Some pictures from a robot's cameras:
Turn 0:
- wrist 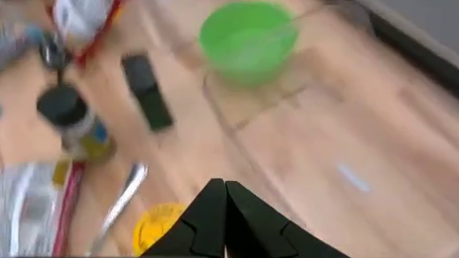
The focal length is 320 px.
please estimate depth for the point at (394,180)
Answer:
34.4 centimetres.
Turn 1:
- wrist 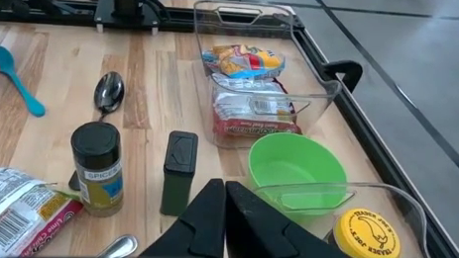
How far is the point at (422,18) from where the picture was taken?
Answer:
366.1 centimetres.
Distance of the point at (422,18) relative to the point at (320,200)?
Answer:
400.2 centimetres.
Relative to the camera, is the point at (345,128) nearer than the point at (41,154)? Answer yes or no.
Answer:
No.
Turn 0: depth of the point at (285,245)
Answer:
6.4 centimetres.
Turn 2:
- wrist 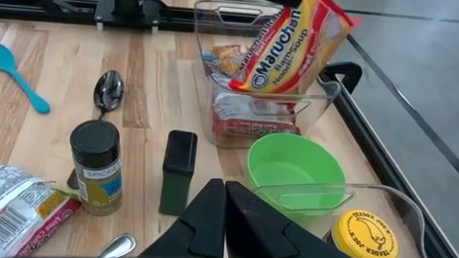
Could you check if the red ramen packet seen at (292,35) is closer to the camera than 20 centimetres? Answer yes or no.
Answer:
No.
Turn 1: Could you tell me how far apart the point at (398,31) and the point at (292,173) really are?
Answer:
338.5 centimetres.
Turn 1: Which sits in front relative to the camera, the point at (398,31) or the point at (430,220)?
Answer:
The point at (430,220).
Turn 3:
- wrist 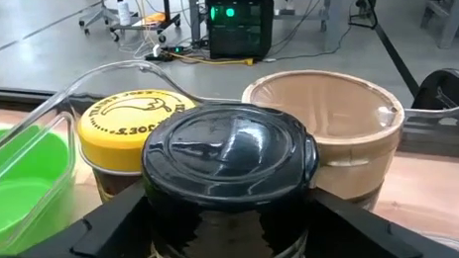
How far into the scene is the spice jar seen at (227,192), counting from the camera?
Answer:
7.1 centimetres.
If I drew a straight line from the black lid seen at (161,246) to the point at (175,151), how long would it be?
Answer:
2.6 centimetres.
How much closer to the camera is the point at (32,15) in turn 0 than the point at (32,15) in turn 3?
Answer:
361.3 centimetres.
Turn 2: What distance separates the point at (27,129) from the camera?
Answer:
40.2 centimetres.
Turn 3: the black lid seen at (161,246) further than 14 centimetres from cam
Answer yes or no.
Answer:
No.
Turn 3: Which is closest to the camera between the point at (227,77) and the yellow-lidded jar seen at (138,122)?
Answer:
The yellow-lidded jar seen at (138,122).
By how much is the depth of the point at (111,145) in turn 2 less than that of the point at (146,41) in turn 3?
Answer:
287.8 centimetres.
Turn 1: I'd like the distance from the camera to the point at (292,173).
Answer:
44.1 centimetres.
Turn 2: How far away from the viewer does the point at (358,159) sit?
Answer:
49.5 centimetres.
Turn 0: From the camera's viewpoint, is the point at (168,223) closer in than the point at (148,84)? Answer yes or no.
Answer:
Yes.
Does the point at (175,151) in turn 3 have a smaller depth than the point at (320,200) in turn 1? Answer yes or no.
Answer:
Yes.
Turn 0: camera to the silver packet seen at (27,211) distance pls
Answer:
29.9 centimetres.
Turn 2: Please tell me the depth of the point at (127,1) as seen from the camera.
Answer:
61.0 centimetres.
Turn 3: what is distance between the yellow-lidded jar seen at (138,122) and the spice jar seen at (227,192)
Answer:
6.0 centimetres.
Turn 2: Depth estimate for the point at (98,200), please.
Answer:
31.8 centimetres.
